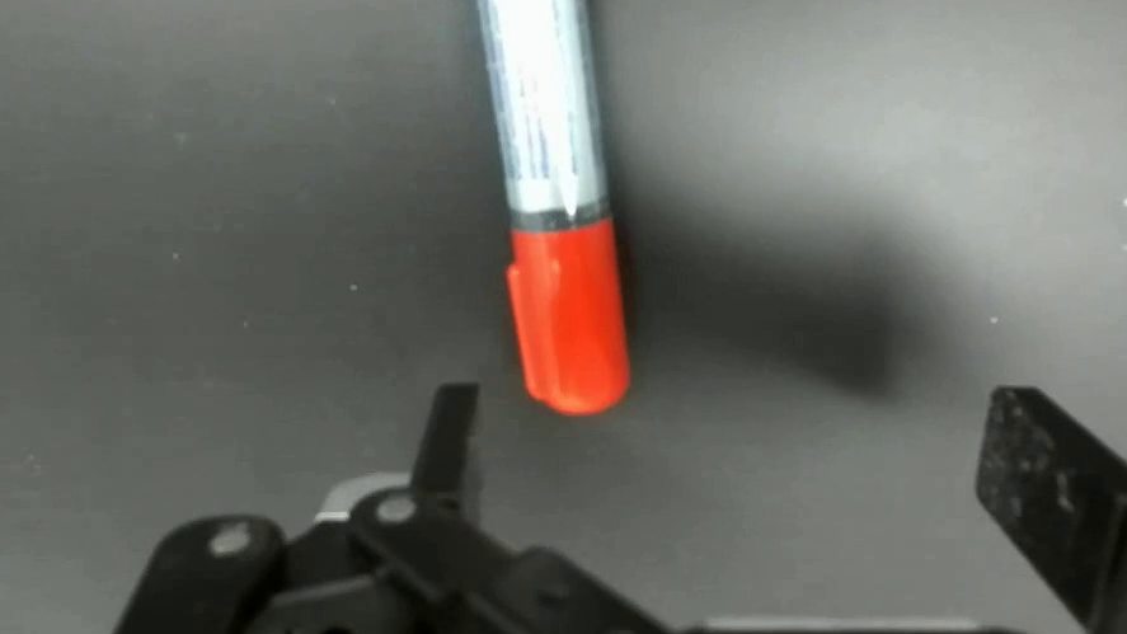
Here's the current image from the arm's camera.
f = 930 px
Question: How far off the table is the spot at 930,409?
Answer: about 0.0 cm

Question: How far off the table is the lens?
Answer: about 17.2 cm

